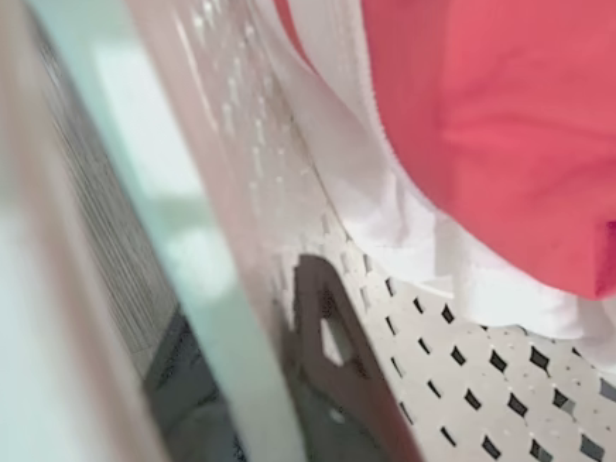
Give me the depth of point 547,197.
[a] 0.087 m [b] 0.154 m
b

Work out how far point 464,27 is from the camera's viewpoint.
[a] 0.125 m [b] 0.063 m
a

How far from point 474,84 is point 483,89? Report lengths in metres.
0.003 m

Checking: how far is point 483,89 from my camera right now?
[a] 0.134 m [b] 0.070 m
a

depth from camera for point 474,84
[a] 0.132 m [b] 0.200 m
a

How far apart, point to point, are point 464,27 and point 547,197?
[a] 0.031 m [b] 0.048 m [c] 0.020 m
b

